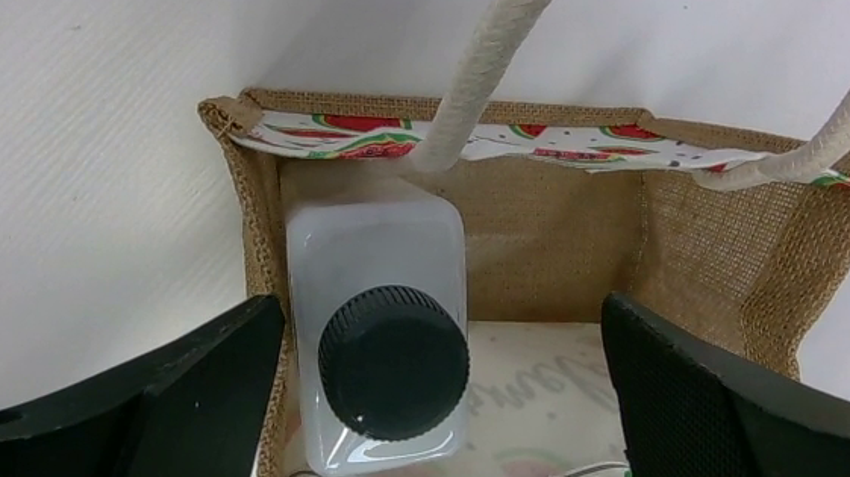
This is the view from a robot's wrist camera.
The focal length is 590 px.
**how far do the fingers have to go forward to get to the white bottle at (376,247)
I need it in millimeters.**
~9 mm

**In the photo, does the white bottle at (376,247) appear to the left of the hand? (yes/no)**
Yes

